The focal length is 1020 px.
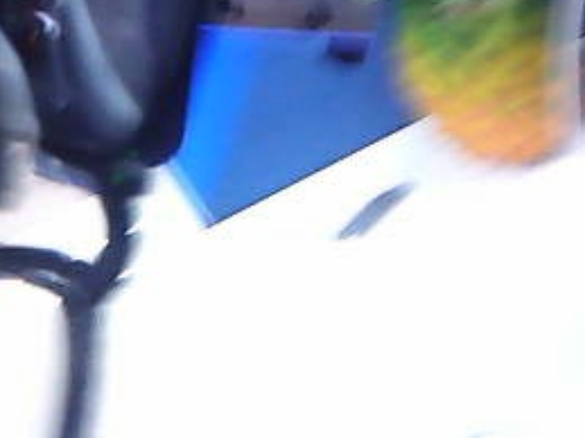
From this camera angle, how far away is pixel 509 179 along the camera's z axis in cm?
62.6

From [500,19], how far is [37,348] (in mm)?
367

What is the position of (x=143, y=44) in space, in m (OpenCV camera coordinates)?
(-0.026, -0.031, 0.179)

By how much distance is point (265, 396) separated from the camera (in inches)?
23.12

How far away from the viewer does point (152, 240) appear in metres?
0.717

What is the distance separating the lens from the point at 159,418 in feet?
1.993

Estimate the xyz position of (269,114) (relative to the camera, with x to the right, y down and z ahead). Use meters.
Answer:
(-0.015, -0.067, 0.656)

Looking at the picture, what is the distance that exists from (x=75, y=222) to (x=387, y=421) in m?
0.316

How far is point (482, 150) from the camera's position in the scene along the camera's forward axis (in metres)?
0.624

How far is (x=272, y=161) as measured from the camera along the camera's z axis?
2.230 ft

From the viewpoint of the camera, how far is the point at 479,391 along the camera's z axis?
53.5cm

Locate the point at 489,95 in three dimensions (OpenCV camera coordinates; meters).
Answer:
(0.112, -0.070, 0.580)

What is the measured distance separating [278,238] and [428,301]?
12.3 centimetres

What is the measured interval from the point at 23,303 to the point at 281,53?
0.259 metres

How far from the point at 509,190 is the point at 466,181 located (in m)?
0.029

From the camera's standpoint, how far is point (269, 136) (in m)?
0.667

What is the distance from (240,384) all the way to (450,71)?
8.44 inches

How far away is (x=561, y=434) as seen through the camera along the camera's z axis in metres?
0.503
